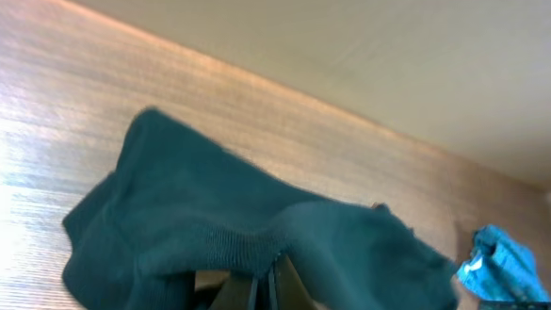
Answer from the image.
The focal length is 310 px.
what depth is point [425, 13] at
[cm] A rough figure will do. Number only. 36
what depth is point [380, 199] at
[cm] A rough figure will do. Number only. 52
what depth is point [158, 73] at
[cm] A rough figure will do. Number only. 41
